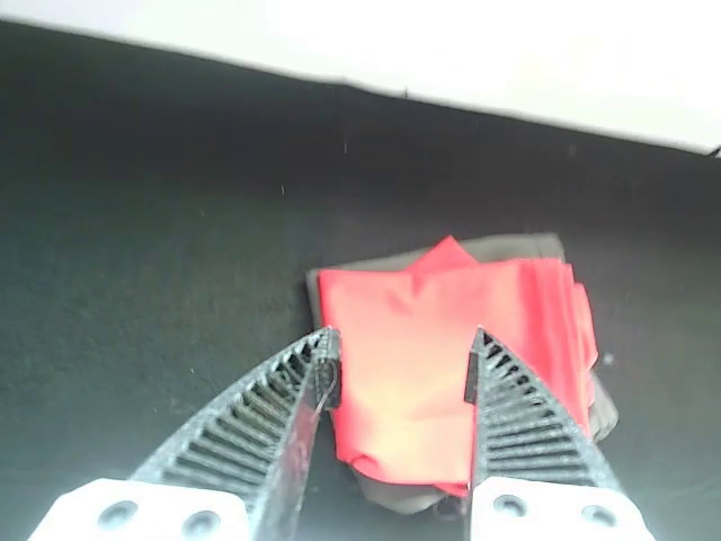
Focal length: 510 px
the folded dark grey shirt seen at (524,245) distance to camera: 16.0 in
deeper object, the surface at (653,185) vs the surface at (196,186): the surface at (653,185)
lens-to-folded red shirt seen at (452,348) distance: 12.7 in
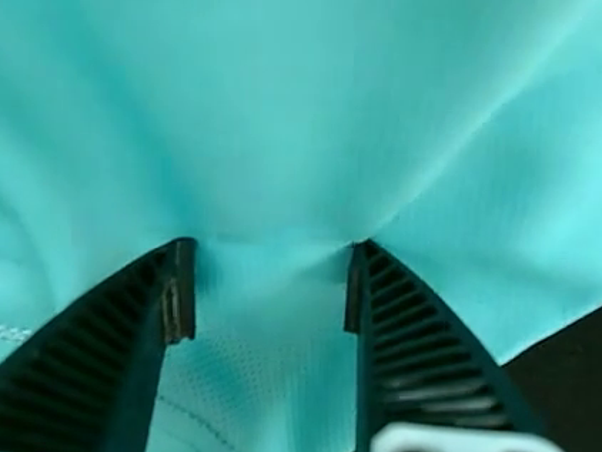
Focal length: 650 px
the surface at (415,432) distance to camera: 3.3 in
deeper object, the surface at (94,302) vs the surface at (472,441): the surface at (94,302)
lens-to-surface at (601,391) distance: 6.3 in
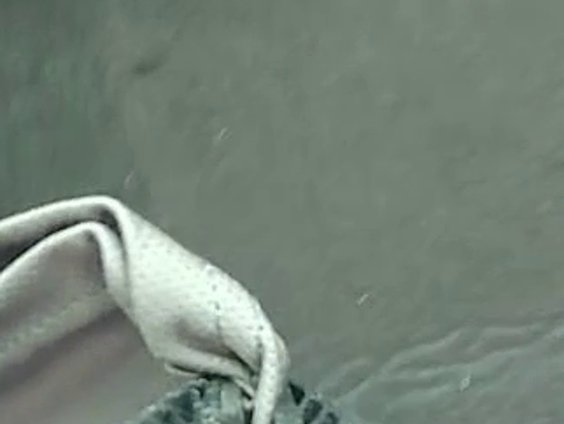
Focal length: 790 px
the surface at (111,72) distance to camera: 9.7 in
lens-to-surface at (363,277) distance: 9.5 in
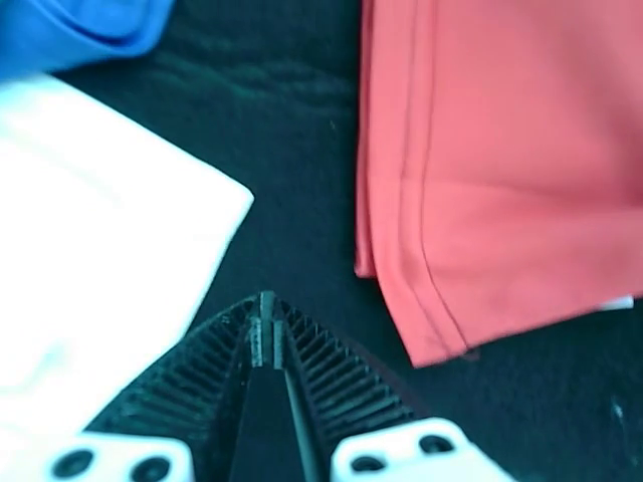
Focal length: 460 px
the surface at (374,421) distance to camera: 3.1 in
lens-to-white shirt seen at (81,252) distance: 5.9 in
